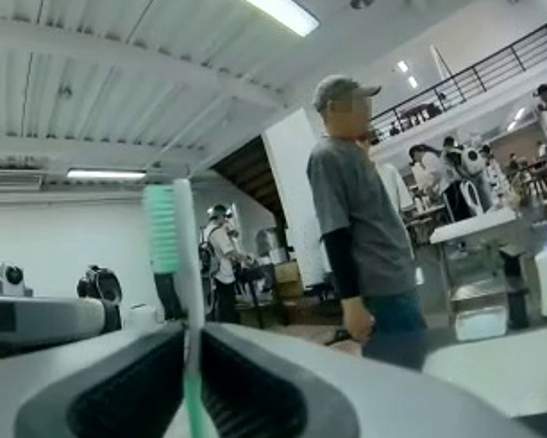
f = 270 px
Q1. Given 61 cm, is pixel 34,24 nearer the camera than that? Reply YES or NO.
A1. NO

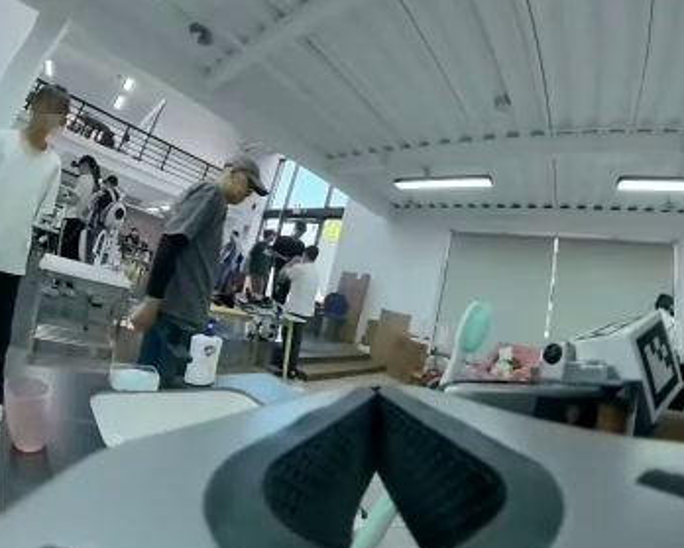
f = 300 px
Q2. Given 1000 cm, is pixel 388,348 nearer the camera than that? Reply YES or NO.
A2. YES

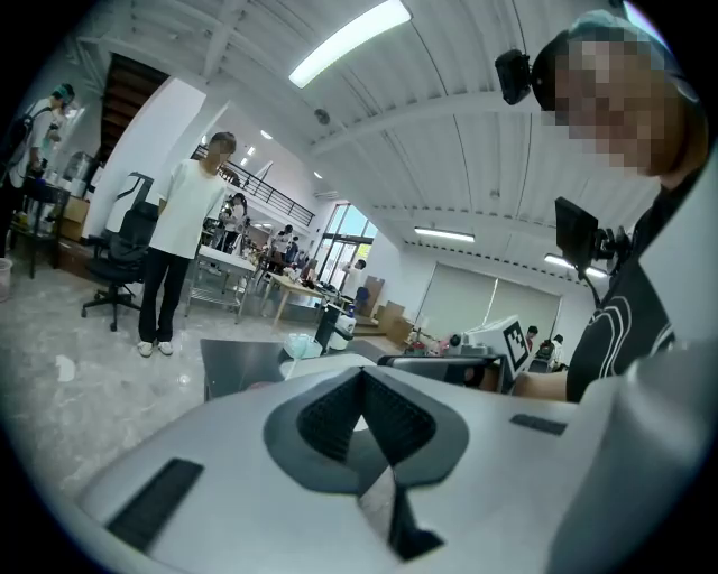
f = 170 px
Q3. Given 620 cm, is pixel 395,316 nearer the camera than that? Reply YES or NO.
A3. YES

